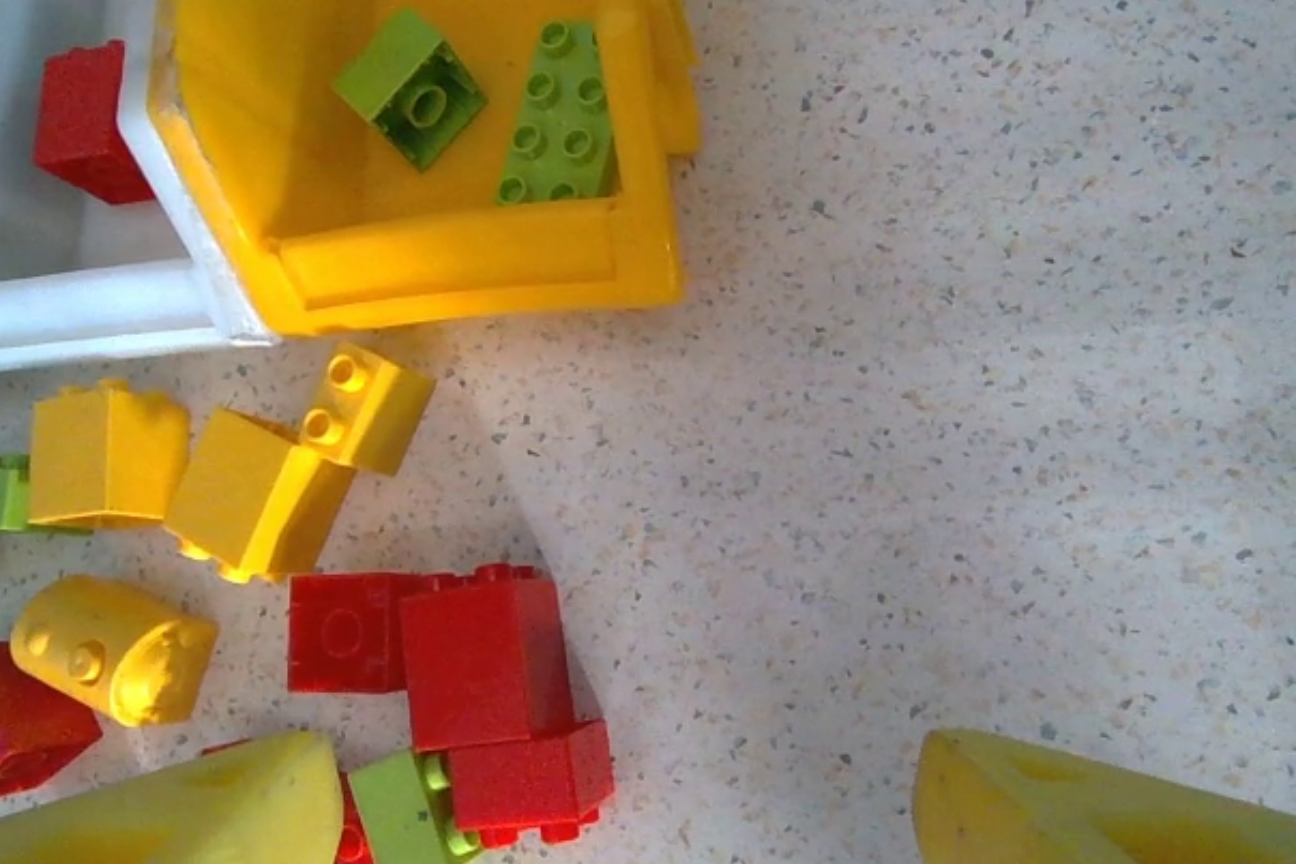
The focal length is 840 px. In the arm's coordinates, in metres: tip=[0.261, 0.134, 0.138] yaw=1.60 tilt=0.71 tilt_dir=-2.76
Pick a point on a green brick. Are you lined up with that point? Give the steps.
Green brick: at (406, 820)
Where the gripper would land if lowered vertically: (767, 692)
Offset right in the image ≈ -0.084 m
Offset up in the image ≈ -0.030 m
Image right, in the arm's axes = (cos(yaw), sin(yaw)) = (cos(1.60), sin(1.60)) = (-0.029, 1.000)
Image up, in the arm's axes = (-sin(yaw), cos(yaw)) = (-1.000, -0.029)
Move = offset right · image right + offset up · image up = -0.084 · (-0.029, 1.000) + (-0.030) · (-1.000, -0.029) = (0.032, -0.083) m
New position = tip + move = (0.261, 0.134) + (0.032, -0.083) = (0.293, 0.051) m
Distance to move = √(0.032² + (-0.083)²) = 0.089 m
Lined up (within 0.02 m)? 0.089 ≥ 0.02, so no
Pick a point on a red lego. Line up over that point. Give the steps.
Red lego: at (93, 121)
Where the gripper would land if lowered vertically: (767, 692)
Offset right in the image ≈ -0.201 m
Offset up in the image ≈ 0.177 m
Image right, in the arm's axes = (cos(yaw), sin(yaw)) = (cos(1.60), sin(1.60)) = (-0.029, 1.000)
Image up, in the arm's axes = (-sin(yaw), cos(yaw)) = (-1.000, -0.029)
Move = offset right · image right + offset up · image up = -0.201 · (-0.029, 1.000) + 0.177 · (-1.000, -0.029) = (-0.171, -0.206) m
New position = tip + move = (0.261, 0.134) + (-0.171, -0.206) = (0.090, -0.072) m
Distance to move = √((-0.171)² + (-0.206)²) = 0.268 m
Lined up before the move (within 0.02 m)? 0.268 ≥ 0.02, so no
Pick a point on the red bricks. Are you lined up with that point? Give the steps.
Red bricks: at (486, 659)
Where the gripper would land if lowered vertically: (767, 692)
Offset right in the image ≈ -0.063 m
Offset up in the image ≈ 0.009 m
Image right, in the arm's axes = (cos(yaw), sin(yaw)) = (cos(1.60), sin(1.60)) = (-0.029, 1.000)
Image up, in the arm's axes = (-sin(yaw), cos(yaw)) = (-1.000, -0.029)
Move = offset right · image right + offset up · image up = -0.063 · (-0.029, 1.000) + 0.009 · (-1.000, -0.029) = (-0.007, -0.063) m
New position = tip + move = (0.261, 0.134) + (-0.007, -0.063) = (0.254, 0.071) m
Distance to move = √((-0.007)² + (-0.063)²) = 0.063 m
Lined up (within 0.02 m)? 0.063 ≥ 0.02, so no
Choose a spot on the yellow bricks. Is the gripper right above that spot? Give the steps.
Yellow bricks: at (256, 494)
Where the gripper would land if lowered vertically: (767, 692)
Offset right in the image ≈ -0.133 m
Offset up in the image ≈ 0.053 m
Image right, in the arm's axes = (cos(yaw), sin(yaw)) = (cos(1.60), sin(1.60)) = (-0.029, 1.000)
Image up, in the arm's axes = (-sin(yaw), cos(yaw)) = (-1.000, -0.029)
Move = offset right · image right + offset up · image up = -0.133 · (-0.029, 1.000) + 0.053 · (-1.000, -0.029) = (-0.049, -0.135) m
New position = tip + move = (0.261, 0.134) + (-0.049, -0.135) = (0.212, -0.001) m
Distance to move = √((-0.049)² + (-0.135)²) = 0.144 m
Lined up (within 0.02 m)? 0.144 ≥ 0.02, so no
